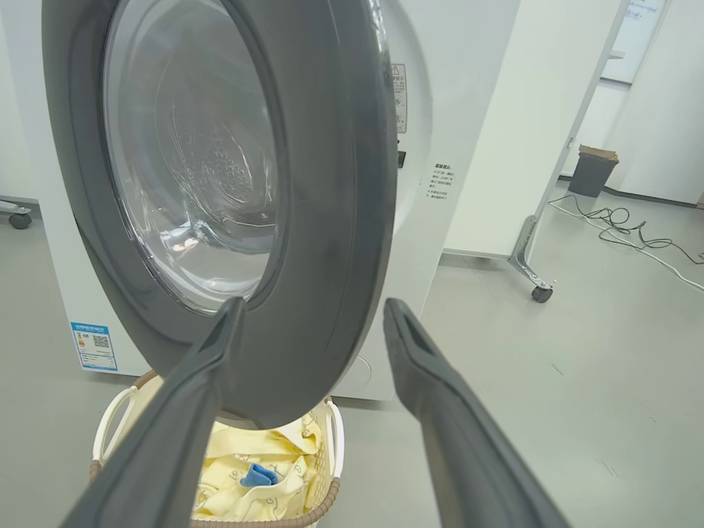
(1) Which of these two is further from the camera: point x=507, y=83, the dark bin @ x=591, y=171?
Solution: the dark bin @ x=591, y=171
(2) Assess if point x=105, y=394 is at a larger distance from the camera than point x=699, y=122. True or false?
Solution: false
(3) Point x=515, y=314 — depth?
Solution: 1.14m
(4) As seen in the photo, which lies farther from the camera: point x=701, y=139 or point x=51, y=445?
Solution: point x=701, y=139
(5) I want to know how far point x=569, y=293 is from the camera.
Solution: 1.34m
